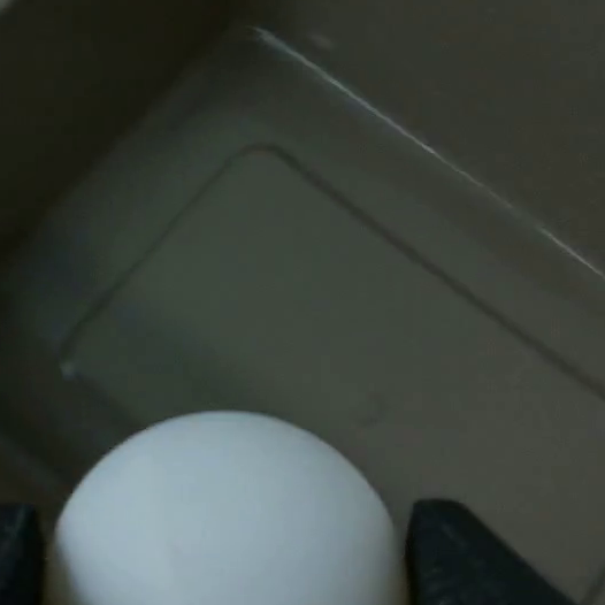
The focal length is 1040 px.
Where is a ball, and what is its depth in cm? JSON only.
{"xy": [228, 594], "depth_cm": 9.5}
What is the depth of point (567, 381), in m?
0.329
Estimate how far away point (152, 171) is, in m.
0.343
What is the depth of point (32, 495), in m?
0.308
